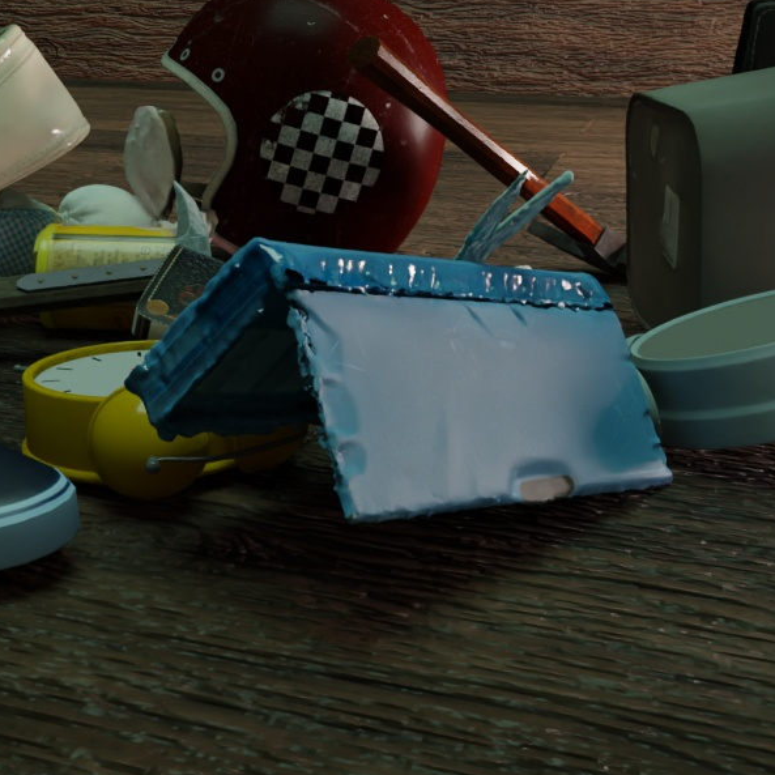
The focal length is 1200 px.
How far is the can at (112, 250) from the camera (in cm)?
75.9
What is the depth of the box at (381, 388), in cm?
48.4
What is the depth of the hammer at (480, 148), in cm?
84.0
